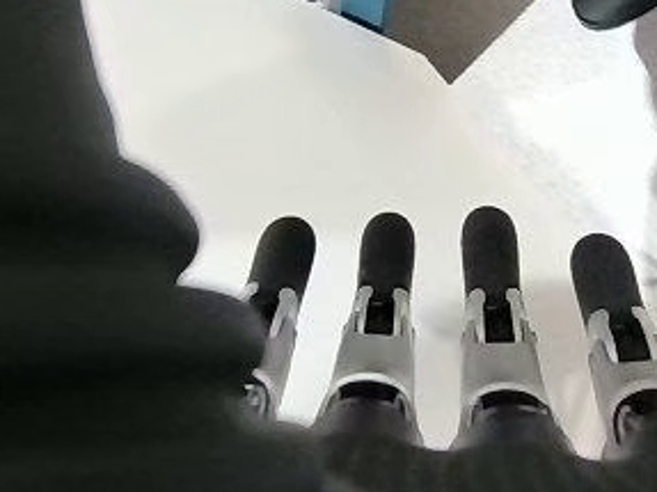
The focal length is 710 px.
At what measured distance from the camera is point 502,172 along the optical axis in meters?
0.513

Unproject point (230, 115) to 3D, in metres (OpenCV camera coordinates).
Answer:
(-0.040, -0.052, 0.287)

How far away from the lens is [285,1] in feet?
1.434

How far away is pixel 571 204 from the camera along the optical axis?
0.607 metres

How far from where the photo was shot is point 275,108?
0.323 m

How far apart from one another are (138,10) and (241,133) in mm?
70

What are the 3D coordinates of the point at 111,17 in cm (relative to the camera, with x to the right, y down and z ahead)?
(-8.3, -8.8, 27.5)

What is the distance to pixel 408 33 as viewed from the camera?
69.7 centimetres

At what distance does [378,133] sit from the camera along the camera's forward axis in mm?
391

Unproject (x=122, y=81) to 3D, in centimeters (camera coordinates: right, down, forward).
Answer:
(-7.1, -5.7, 25.0)

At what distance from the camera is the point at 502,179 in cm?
49.9

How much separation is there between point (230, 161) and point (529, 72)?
442 millimetres

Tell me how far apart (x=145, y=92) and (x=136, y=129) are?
0.081ft

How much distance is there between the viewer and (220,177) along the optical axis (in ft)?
0.832

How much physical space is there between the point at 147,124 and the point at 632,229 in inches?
18.02

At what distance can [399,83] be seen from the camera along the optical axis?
1.610 feet
